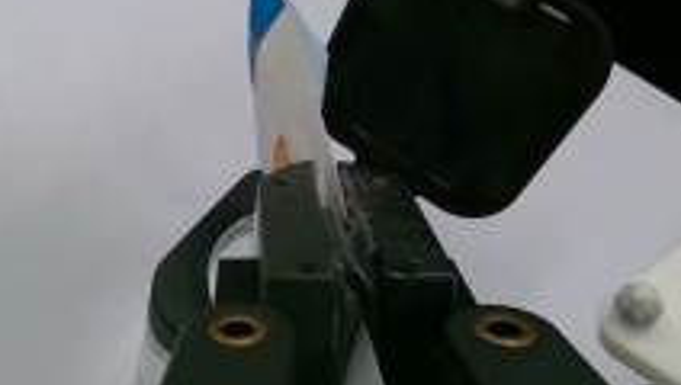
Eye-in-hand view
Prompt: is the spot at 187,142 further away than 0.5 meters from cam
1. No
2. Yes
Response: 1

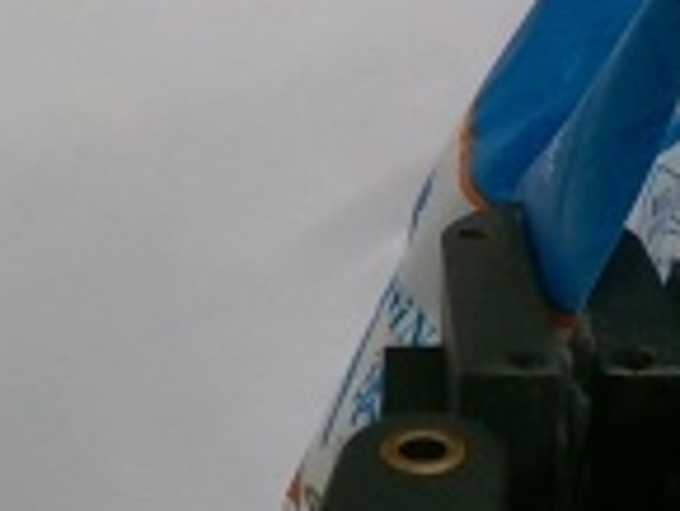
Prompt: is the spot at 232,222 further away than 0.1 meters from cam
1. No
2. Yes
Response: 2

